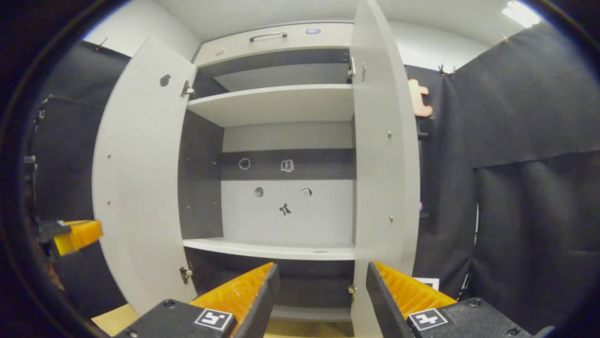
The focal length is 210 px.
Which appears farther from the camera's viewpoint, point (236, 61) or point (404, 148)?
point (236, 61)

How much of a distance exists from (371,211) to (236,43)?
2.133 ft

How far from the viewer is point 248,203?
0.732 metres

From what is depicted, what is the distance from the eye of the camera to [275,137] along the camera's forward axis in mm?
738

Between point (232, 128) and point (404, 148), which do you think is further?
point (232, 128)

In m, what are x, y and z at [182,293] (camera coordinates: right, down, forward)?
(-0.362, 0.393, 0.408)

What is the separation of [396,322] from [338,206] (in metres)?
0.633

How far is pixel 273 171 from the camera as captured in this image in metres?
0.732

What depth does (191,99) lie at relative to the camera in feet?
1.693

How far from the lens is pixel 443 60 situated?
3.120 ft

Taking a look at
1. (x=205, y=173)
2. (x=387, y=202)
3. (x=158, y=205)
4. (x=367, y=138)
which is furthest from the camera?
(x=205, y=173)

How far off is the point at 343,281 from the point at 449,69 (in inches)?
61.53

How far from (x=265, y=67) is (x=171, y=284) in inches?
30.37

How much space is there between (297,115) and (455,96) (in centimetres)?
104.5

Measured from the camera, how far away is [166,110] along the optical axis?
431 millimetres

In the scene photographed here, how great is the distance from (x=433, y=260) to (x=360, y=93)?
1026mm

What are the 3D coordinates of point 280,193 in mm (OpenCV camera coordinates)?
(-70, 98, 721)

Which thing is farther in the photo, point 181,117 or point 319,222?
point 319,222

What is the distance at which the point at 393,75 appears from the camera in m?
0.172

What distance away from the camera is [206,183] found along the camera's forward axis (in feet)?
2.121

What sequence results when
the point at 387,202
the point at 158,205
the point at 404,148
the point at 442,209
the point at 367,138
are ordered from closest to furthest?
1. the point at 404,148
2. the point at 387,202
3. the point at 367,138
4. the point at 158,205
5. the point at 442,209

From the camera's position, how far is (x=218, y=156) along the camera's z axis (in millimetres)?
729

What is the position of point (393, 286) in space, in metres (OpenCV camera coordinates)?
(0.058, 0.084, 0.098)
